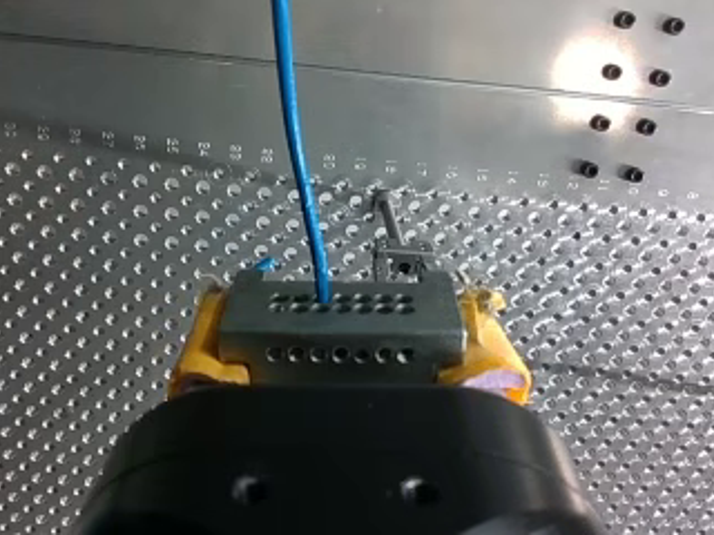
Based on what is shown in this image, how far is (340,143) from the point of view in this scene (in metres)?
0.449

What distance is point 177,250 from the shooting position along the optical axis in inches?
18.60

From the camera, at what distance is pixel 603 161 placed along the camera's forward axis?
45.4 centimetres

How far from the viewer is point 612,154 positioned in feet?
1.483

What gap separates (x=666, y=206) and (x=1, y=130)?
17.62 inches

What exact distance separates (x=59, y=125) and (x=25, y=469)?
9.96 inches

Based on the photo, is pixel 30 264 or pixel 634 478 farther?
pixel 634 478

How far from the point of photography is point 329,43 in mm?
426

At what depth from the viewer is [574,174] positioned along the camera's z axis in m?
0.457

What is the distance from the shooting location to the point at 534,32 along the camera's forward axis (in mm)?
425

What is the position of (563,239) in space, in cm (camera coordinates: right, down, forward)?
(14.4, -1.9, 47.5)

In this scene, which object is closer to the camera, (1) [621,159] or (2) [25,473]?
(1) [621,159]

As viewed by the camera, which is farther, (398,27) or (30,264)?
(30,264)

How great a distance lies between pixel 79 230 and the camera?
18.35 inches

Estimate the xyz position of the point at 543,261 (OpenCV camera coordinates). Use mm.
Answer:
(133, -4, 482)

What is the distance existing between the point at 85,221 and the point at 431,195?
240 millimetres

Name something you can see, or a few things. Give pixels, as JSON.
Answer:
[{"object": "thin blue cable", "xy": [297, 143]}, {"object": "grey rectangular holed connector", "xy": [349, 322]}]

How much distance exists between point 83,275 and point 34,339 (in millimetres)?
55
